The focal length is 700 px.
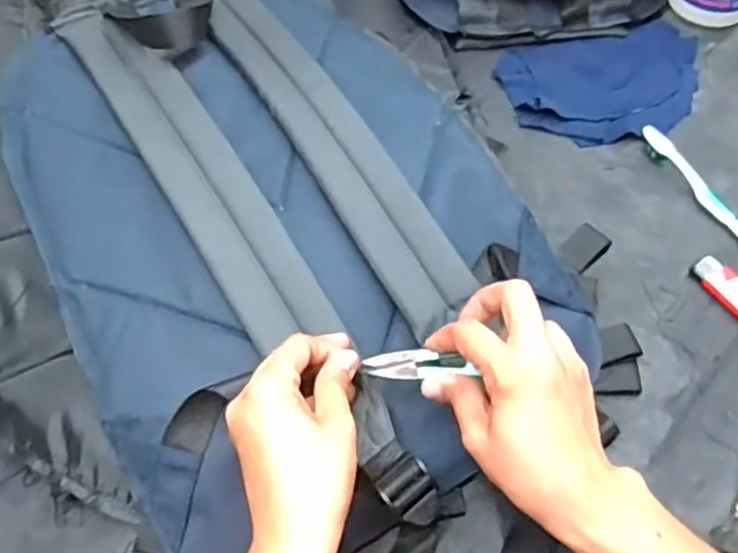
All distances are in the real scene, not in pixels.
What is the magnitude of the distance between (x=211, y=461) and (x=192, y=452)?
0.50 inches

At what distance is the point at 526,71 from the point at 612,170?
0.417 feet

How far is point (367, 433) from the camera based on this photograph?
1.389 ft

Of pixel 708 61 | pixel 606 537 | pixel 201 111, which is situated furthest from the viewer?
pixel 708 61

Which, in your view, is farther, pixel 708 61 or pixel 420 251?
pixel 708 61

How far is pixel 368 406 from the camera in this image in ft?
1.405

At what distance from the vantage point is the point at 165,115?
49.8 cm

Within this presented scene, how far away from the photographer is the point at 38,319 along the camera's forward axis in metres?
0.478

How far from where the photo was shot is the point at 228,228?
1.537 ft

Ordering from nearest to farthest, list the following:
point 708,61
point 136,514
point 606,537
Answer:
point 606,537, point 136,514, point 708,61

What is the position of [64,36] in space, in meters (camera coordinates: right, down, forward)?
(-0.228, -0.180, 0.533)

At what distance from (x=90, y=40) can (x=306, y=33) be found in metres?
0.160

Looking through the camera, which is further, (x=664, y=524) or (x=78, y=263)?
(x=78, y=263)

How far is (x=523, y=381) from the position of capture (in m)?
0.353

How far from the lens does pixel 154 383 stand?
0.440 meters

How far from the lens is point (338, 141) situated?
49.2cm

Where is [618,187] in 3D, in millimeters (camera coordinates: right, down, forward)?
(204, -73, 561)

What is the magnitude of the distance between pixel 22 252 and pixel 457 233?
0.299 meters

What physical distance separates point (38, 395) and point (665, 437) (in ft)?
1.318

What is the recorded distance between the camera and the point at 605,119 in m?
0.589

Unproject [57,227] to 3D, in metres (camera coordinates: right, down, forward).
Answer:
(-0.204, -0.032, 0.471)

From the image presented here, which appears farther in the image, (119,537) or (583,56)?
(583,56)

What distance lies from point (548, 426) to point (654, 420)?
0.499ft
